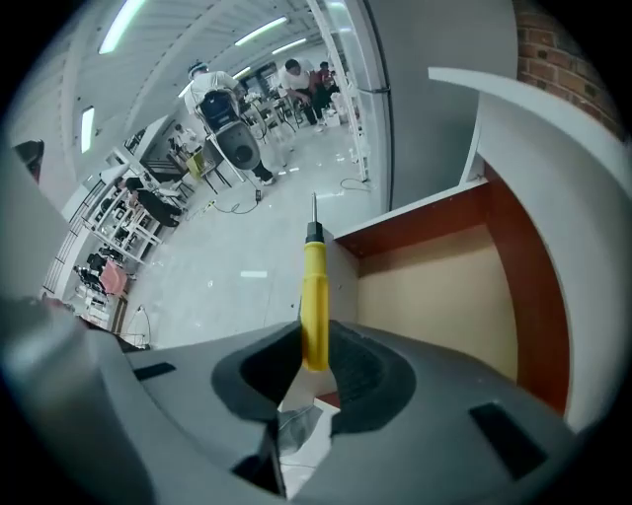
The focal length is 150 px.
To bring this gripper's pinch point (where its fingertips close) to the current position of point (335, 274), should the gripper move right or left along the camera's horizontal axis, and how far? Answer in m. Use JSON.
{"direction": "right", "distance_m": 0.044}

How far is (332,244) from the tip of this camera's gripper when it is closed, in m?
0.196

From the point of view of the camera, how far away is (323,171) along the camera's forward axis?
1359 millimetres

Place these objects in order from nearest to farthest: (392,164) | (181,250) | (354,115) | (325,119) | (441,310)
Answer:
(441,310) < (392,164) < (354,115) < (181,250) < (325,119)

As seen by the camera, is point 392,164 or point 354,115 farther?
point 354,115

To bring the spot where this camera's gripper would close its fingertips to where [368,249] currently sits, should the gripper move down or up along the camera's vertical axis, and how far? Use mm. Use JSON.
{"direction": "up", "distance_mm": 56}

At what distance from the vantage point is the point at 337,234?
29.1 centimetres

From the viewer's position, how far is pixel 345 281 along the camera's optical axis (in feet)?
0.936

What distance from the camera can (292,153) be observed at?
190.7 cm

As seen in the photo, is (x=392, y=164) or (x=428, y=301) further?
(x=392, y=164)

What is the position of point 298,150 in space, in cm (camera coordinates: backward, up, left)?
(-189.6, 143.8, 23.3)

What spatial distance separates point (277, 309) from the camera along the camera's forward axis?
0.797m

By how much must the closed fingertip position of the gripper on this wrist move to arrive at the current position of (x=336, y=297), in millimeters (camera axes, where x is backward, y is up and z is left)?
(-148, -30, -44)

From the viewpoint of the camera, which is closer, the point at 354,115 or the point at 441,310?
the point at 441,310

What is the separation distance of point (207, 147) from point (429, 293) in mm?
2431

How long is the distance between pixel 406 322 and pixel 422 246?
0.468 feet

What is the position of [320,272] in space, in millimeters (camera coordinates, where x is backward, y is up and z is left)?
(-115, -17, -4)

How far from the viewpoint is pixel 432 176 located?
0.474 metres

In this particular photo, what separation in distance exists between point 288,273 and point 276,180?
1.204 metres

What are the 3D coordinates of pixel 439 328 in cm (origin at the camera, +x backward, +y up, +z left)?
(-17.3, -12.0, -19.1)

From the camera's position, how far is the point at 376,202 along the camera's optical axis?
778mm

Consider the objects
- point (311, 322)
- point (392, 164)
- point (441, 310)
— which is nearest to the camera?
point (311, 322)

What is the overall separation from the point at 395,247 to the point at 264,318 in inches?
31.34

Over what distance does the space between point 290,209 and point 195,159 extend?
3696 millimetres

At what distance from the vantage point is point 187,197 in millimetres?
3142

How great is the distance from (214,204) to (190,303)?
1485mm

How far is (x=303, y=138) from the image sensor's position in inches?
84.52
